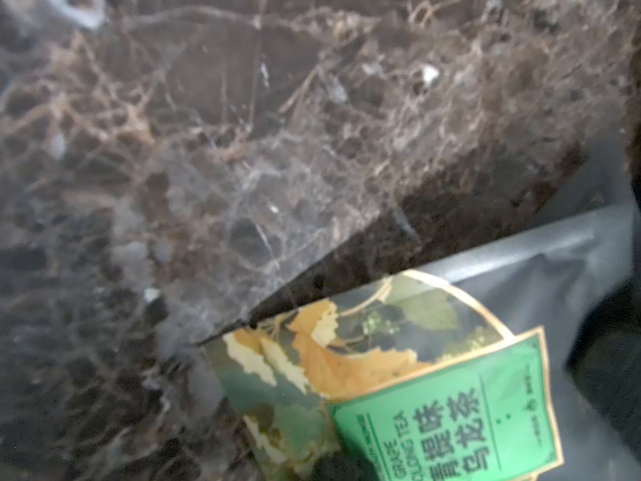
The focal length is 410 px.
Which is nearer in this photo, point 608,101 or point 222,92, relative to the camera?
point 222,92

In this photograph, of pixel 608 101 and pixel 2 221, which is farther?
pixel 608 101

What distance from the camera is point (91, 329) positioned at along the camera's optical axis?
0.08m

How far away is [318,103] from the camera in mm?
84

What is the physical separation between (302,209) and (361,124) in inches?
0.83

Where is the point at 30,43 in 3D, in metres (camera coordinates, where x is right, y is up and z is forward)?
(-0.046, 0.029, 0.069)

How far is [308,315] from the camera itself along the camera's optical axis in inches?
3.33

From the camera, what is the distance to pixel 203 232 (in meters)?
0.08

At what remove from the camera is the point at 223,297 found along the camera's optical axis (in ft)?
0.28

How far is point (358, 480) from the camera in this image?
83 mm

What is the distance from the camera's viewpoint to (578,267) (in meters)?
0.09

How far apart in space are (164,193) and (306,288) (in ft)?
0.11

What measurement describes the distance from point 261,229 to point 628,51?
111 millimetres

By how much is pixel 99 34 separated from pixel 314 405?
7.6 cm

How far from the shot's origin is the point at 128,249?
0.08 metres

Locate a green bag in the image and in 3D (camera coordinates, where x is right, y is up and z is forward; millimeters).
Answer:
(448,428), at (29, -40, 89)

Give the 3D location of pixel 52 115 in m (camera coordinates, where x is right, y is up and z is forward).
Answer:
(-0.044, 0.019, 0.071)
